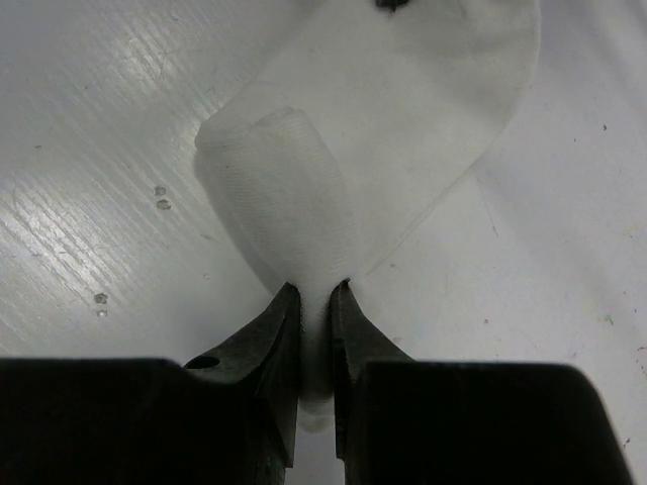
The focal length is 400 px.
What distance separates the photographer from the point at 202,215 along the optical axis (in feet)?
0.485

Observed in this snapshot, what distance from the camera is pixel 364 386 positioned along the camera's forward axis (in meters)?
0.035

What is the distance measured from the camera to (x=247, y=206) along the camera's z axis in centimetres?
14.0

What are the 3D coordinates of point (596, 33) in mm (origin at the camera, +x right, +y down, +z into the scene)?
(142, -111, 211)

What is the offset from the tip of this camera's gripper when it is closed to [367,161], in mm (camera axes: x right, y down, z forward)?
(20, -51, 12)

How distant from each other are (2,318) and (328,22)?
159mm

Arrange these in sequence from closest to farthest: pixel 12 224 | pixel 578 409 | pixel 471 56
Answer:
pixel 578 409
pixel 12 224
pixel 471 56

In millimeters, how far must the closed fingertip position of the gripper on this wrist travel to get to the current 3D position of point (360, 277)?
24

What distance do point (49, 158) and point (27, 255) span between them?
33 mm

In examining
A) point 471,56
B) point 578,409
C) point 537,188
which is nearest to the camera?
point 578,409

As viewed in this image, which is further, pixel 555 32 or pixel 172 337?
pixel 555 32

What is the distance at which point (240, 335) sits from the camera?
93 millimetres

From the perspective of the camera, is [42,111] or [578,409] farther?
[42,111]

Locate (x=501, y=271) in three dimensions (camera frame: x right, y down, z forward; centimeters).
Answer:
(8.1, 1.5, 18.9)

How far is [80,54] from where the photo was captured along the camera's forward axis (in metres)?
0.136

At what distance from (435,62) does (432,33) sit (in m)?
0.011

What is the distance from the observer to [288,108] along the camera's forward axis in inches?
6.02

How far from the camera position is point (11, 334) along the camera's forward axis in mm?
129

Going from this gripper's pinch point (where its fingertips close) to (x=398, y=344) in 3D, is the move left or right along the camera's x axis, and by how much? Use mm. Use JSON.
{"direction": "right", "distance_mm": 34}

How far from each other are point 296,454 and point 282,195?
10.2cm

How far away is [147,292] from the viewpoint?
141 millimetres

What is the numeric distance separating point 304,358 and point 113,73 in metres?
0.120

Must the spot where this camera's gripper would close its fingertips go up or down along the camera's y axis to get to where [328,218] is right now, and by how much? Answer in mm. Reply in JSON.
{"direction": "up", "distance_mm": 26}

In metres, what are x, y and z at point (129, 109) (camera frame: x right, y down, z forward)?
(-0.072, -0.047, 0.141)

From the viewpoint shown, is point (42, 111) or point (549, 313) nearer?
point (42, 111)

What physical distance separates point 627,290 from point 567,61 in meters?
0.127

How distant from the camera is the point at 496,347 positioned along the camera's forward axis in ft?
0.614
